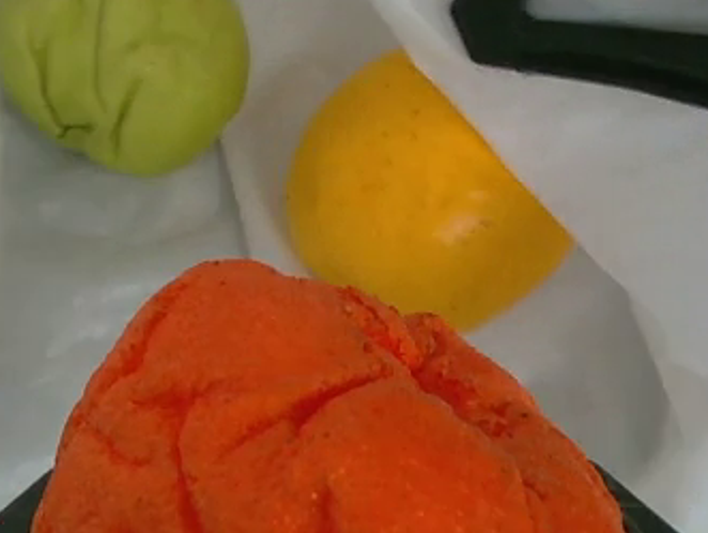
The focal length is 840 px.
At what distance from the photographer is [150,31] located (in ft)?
0.65

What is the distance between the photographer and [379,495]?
2.81 inches

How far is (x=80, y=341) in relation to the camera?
221mm

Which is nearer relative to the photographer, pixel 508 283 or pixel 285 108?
pixel 508 283

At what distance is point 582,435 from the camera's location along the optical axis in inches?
10.43

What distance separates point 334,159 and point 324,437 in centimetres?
13.7

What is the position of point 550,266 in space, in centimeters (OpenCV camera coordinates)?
(5.1, 0.0, 22.0)

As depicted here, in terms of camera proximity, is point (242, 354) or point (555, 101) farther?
point (555, 101)

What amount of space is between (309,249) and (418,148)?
0.04m

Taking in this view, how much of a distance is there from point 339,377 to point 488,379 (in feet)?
0.07

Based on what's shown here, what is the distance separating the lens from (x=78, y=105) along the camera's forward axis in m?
0.20

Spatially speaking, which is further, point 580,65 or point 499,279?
point 499,279

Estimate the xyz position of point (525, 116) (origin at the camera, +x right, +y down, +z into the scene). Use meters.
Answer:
(0.036, -0.032, 0.178)

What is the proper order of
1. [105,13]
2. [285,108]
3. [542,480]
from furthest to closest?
[285,108] → [105,13] → [542,480]

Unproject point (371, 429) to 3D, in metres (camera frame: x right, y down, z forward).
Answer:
(0.001, 0.014, 0.076)

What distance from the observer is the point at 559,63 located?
154 millimetres

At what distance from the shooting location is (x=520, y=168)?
187mm

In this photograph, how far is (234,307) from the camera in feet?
0.29

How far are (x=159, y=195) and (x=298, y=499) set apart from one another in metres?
0.18

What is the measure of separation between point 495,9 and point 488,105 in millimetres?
26

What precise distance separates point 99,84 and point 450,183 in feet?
0.29

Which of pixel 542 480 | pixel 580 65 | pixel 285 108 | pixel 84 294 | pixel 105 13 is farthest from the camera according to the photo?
pixel 285 108

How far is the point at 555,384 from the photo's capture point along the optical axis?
0.27 m
